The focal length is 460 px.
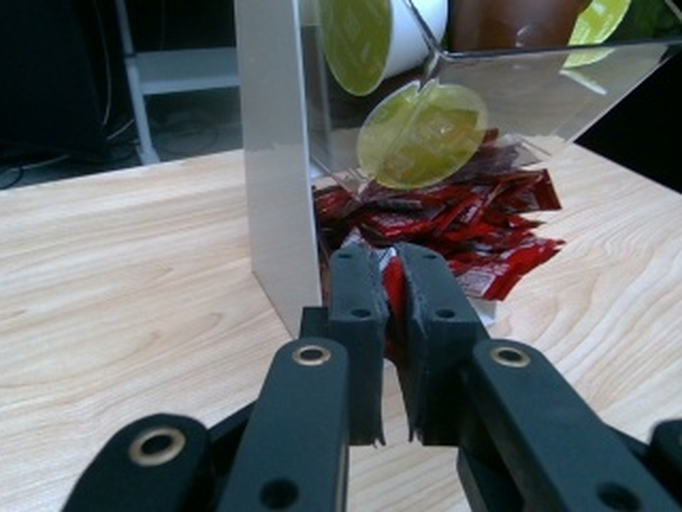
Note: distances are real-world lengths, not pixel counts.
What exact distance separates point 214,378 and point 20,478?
0.10 metres

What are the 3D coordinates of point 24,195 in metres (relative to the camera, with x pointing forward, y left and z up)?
(0.413, 0.286, 0.055)

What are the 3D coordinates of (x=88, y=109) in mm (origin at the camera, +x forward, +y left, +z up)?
(1457, 804, 464)

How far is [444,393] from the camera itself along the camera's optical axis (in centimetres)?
8.1

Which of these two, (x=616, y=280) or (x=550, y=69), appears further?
(x=616, y=280)

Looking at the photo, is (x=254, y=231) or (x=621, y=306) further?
(x=621, y=306)

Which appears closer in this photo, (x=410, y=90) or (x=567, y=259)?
(x=410, y=90)

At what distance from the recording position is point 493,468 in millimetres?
70

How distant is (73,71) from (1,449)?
1.46m

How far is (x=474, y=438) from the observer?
74 millimetres

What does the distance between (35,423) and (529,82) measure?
29.0 centimetres

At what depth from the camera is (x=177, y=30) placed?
69.97 inches

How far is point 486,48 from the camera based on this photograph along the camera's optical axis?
16.3 cm

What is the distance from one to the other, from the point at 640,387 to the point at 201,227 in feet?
1.14

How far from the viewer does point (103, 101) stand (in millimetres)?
1533

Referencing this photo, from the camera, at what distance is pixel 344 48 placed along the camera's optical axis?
0.17 m

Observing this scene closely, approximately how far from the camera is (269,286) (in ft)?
1.07
